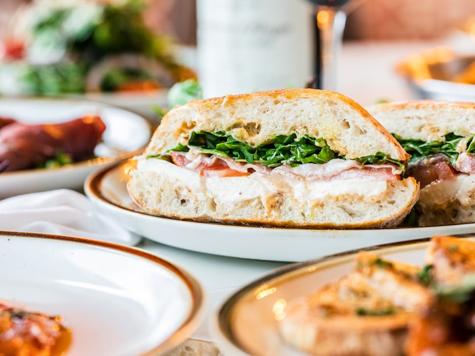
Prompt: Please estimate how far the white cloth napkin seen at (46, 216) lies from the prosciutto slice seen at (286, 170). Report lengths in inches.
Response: Somewhere around 5 inches.

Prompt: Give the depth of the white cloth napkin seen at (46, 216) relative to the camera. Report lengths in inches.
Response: The white cloth napkin seen at (46, 216) sits about 20 inches away.

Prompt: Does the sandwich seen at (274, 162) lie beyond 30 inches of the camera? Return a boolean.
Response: false

